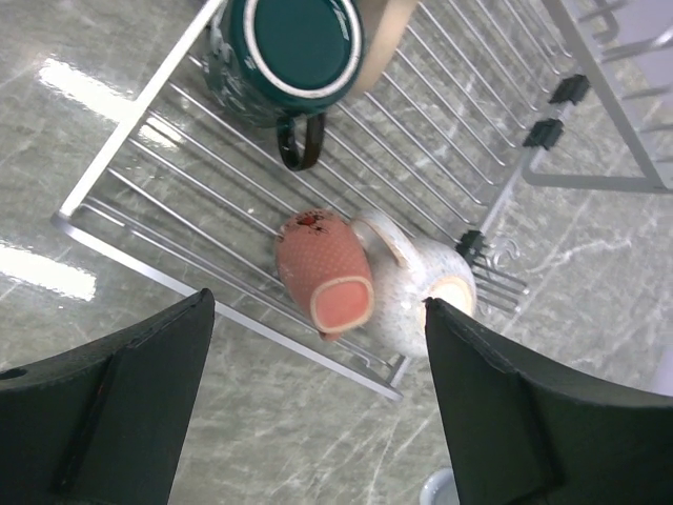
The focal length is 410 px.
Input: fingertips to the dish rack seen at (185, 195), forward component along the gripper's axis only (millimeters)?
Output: 170 mm
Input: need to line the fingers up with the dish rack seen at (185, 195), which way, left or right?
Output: left
